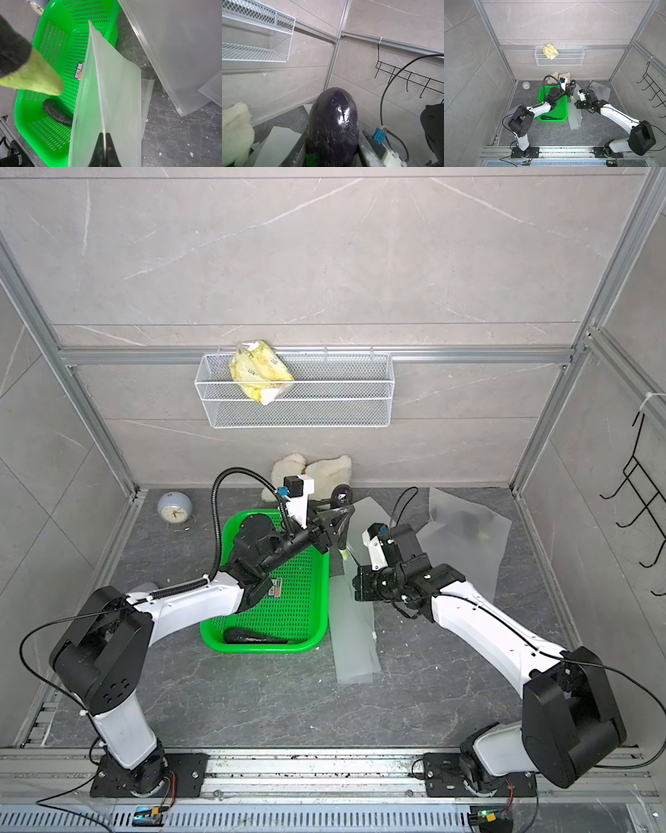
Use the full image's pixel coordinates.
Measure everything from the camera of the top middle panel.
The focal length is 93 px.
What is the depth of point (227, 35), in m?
0.261
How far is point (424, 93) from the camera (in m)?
0.479
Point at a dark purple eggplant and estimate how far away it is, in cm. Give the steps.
Position in the image: (332, 122)
Edges: (307, 125), (359, 130)
Apparent size = √((359 - 307)² + (130 - 125)²) = 52 px
Real size ≈ 3.8 cm
Depth = focal length × real size / apparent size = 93 × 3.8 / 52 = 6.8 cm
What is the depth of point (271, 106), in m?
0.459
